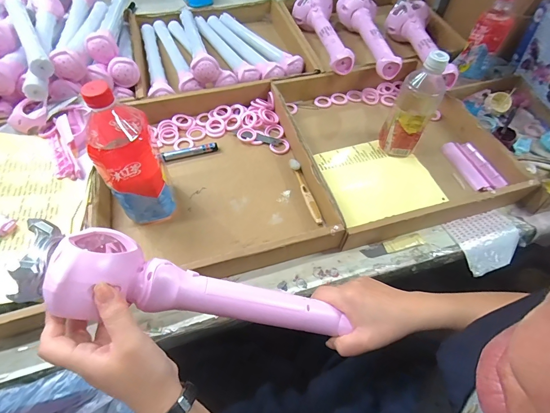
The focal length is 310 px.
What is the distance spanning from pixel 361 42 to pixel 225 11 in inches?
14.35

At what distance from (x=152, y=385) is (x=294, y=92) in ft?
1.916

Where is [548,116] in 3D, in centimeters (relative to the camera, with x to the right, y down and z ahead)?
(55.8, -18.4, 64.3)

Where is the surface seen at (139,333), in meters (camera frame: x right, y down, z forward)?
(-0.115, 0.108, 0.268)

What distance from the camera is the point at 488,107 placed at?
26.43 inches

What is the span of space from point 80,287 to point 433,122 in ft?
2.257

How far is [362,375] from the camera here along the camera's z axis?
1.366 ft

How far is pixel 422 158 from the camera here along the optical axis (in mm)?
592

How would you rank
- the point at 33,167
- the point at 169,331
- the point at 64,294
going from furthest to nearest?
the point at 33,167, the point at 169,331, the point at 64,294

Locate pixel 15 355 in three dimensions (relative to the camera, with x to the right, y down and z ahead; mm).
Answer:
(-330, 189, 400)

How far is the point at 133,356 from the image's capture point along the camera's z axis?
255 mm

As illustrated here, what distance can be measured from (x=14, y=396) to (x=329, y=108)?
0.680 metres

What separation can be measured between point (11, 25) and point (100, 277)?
1.918ft

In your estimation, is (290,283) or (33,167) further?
(33,167)

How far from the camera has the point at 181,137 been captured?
611 mm

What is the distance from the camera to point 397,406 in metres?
0.284

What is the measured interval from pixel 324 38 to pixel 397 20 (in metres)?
0.224

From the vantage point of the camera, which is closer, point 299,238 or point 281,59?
point 299,238

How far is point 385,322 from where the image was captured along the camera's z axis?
341mm

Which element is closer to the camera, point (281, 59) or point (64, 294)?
point (64, 294)

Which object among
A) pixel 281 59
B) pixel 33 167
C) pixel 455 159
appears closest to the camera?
pixel 33 167

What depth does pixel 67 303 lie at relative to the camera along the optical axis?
26.0cm

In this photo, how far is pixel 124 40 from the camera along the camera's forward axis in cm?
71.3
